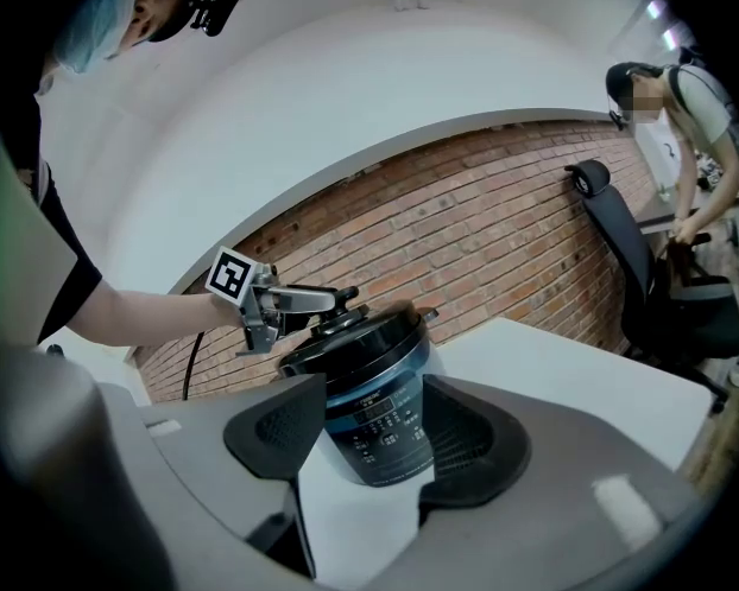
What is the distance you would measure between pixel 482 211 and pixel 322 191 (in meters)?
0.605

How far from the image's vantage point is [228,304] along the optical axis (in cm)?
21.8

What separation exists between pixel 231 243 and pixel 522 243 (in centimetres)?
112.7

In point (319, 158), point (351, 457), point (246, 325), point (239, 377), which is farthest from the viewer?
point (239, 377)

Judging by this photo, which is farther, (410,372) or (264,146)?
(264,146)

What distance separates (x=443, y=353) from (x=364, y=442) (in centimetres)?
44.3

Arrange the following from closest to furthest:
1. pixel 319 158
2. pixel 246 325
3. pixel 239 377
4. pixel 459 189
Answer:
pixel 246 325 < pixel 319 158 < pixel 459 189 < pixel 239 377

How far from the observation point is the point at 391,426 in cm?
16.1

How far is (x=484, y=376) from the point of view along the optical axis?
33.2 centimetres

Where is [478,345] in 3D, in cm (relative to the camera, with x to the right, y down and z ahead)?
(31.3, 14.7, 46.3)

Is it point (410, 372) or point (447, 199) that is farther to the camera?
point (447, 199)

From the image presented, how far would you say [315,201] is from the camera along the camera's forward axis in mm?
628

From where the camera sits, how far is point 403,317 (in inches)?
8.41

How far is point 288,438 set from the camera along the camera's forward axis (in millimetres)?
62

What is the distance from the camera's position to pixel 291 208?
0.642 metres

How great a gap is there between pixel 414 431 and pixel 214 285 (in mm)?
308

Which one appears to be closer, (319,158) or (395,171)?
(319,158)

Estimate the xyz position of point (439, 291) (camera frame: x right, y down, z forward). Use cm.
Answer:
(23.5, -1.3, 58.4)

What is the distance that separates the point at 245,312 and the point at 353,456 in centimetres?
22.3

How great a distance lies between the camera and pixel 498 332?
18.19 inches

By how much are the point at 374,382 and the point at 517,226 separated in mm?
739

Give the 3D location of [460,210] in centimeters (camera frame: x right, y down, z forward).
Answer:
(32.2, -30.0, 55.9)

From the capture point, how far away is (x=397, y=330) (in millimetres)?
201
